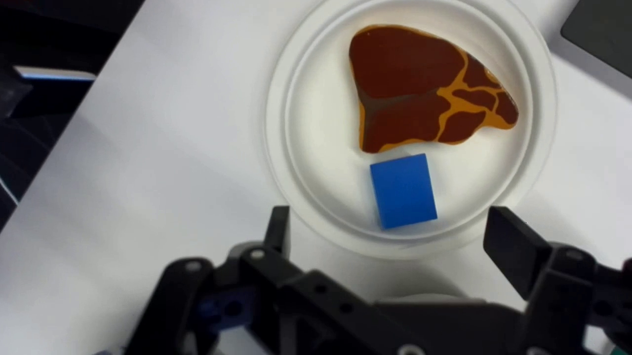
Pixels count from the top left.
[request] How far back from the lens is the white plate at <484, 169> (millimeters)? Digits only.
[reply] 214
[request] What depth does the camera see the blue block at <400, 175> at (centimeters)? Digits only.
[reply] 20.3
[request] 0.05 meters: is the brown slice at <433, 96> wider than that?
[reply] yes
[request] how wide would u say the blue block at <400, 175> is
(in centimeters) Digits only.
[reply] 3.1
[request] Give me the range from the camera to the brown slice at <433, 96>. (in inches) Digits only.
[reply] 7.9
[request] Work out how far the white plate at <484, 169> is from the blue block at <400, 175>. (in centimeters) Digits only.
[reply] 5.3
